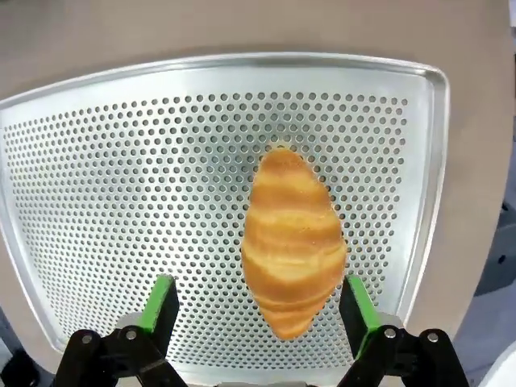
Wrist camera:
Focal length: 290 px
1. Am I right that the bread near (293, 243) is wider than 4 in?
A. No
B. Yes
A
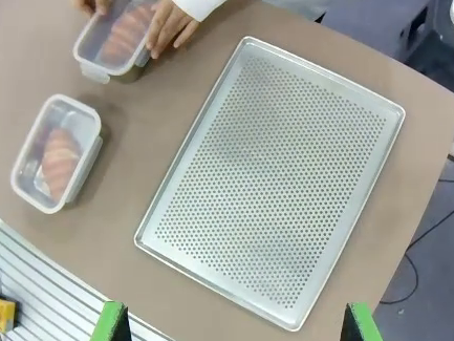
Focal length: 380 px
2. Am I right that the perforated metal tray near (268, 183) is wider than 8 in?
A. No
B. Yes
B
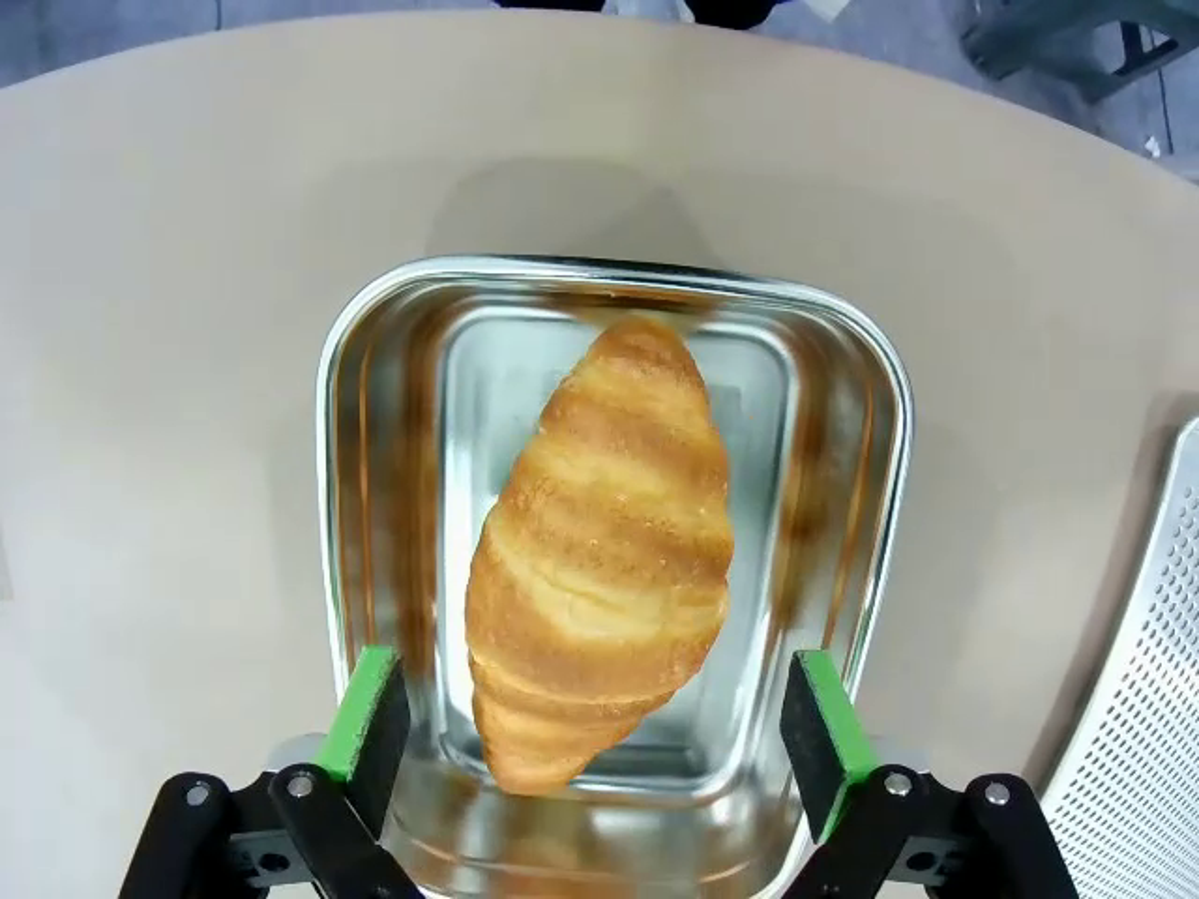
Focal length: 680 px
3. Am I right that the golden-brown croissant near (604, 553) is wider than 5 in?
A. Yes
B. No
B
